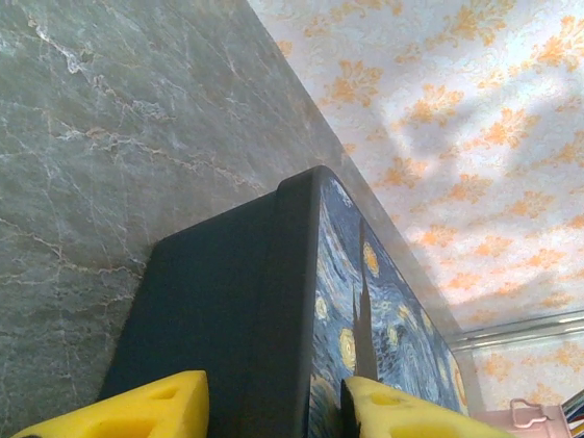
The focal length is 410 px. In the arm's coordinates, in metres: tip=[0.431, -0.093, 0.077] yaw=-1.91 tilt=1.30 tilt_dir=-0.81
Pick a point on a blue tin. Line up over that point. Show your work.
Blue tin: at (219, 313)
Where the gripper would land: (275, 402)
Gap right in the image ~ -0.001 m
Gap up in the image ~ 0.026 m
Image right, in the arm's axes = (cos(yaw), sin(yaw)) = (cos(-1.91), sin(-1.91)) = (-0.333, -0.943)
Image up, in the arm's axes = (-sin(yaw), cos(yaw)) = (0.943, -0.333)
Move = gap right * image right + gap up * image up = -0.001 * (-0.333, -0.943) + 0.026 * (0.943, -0.333) = (0.025, -0.008) m
Target = tip + move = (0.431, -0.093) + (0.025, -0.008) = (0.456, -0.101) m
Length of the move = sqrt(0.025**2 + (-0.008)**2) = 0.026 m
Lined up before moving (within 0.02 m)? 0.026 >= 0.02, so no
